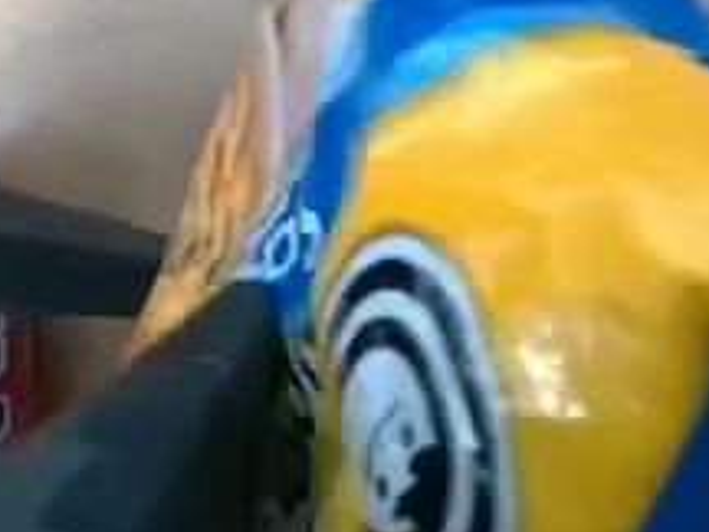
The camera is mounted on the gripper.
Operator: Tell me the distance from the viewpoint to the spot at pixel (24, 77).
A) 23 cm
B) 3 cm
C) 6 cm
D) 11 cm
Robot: A) 23 cm
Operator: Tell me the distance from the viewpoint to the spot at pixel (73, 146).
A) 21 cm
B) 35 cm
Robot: A) 21 cm
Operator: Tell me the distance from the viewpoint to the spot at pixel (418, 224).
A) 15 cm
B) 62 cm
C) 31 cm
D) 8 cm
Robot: D) 8 cm
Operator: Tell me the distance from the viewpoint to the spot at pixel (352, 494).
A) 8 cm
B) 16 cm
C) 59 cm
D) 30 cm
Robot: A) 8 cm
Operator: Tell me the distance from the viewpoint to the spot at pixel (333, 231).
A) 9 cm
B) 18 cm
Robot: A) 9 cm
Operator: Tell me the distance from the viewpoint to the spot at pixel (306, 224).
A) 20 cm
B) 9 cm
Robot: B) 9 cm
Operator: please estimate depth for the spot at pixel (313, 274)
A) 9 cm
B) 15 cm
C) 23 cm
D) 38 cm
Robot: A) 9 cm
